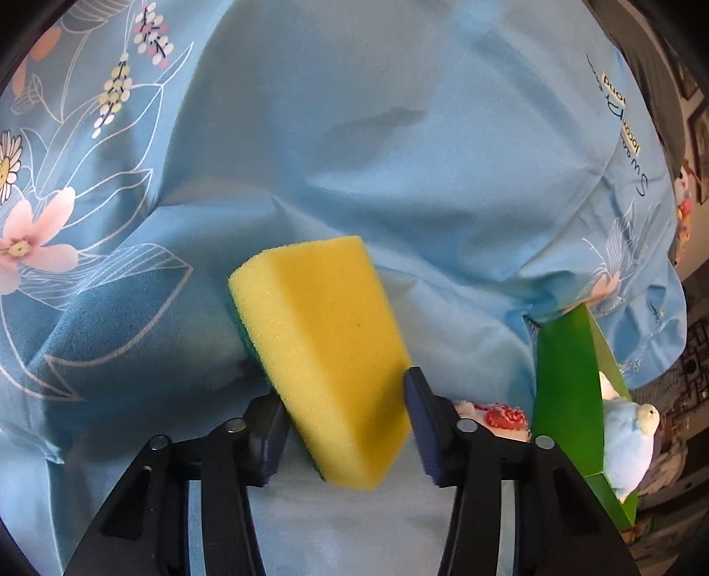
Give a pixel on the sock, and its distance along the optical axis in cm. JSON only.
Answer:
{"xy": [501, 417], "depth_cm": 12.7}

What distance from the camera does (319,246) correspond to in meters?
0.09

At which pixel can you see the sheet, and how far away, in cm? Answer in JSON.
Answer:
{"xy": [399, 155], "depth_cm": 14.2}

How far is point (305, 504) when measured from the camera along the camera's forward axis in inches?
3.68

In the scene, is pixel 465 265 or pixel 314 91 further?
pixel 465 265

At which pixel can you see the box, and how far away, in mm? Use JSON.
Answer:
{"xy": [567, 390], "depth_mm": 175}

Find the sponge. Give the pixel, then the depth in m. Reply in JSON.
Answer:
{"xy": [324, 350], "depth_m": 0.079}

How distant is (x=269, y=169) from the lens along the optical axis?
0.14 m

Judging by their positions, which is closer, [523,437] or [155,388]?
[155,388]

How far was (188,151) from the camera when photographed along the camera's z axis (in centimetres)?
11.3

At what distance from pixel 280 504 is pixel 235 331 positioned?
75 millimetres

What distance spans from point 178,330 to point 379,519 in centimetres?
12.2

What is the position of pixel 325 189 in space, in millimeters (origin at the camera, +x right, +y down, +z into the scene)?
(-16, -68, 155)

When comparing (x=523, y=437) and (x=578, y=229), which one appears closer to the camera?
(x=523, y=437)

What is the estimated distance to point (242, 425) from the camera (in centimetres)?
7.1

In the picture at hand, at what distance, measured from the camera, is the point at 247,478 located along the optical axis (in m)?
0.06

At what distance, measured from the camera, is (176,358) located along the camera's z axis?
0.242 ft

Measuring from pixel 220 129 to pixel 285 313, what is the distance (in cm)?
11.6

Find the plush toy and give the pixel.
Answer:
[629, 448]

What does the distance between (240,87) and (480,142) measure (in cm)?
13.8

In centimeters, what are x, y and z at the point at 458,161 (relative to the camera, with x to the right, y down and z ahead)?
(6.4, -8.4, 14.0)

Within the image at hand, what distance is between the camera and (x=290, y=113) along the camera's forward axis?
0.12 m
